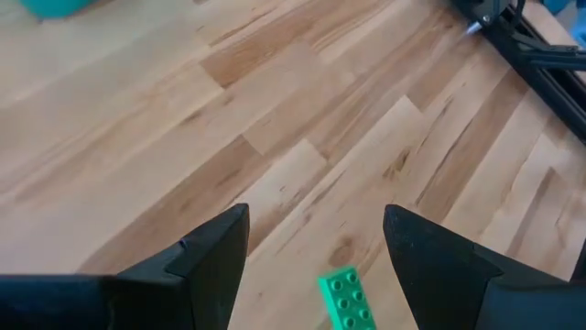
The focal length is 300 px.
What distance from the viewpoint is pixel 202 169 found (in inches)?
10.53

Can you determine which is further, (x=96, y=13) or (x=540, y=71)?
(x=540, y=71)

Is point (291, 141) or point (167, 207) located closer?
point (167, 207)

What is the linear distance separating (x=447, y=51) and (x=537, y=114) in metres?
0.176

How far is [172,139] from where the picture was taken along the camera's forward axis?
0.266 m

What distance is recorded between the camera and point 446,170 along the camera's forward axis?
0.357m

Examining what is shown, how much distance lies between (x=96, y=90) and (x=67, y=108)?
0.090ft

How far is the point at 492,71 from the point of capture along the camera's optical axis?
1.431ft

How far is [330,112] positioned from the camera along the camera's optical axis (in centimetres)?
32.7

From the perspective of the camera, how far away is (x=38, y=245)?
0.215 metres

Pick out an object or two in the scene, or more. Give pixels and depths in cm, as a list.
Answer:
- green brick (347, 298): 25.6 cm

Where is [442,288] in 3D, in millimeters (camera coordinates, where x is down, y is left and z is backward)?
(30, -37, -74)

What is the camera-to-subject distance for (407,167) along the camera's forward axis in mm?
340

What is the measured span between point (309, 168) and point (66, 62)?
9.34 inches

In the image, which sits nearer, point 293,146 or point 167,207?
point 167,207

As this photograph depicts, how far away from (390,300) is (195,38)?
0.327 metres

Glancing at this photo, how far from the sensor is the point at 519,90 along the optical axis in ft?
1.461

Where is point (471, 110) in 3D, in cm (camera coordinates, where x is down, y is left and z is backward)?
(-7.8, -23.9, -39.9)
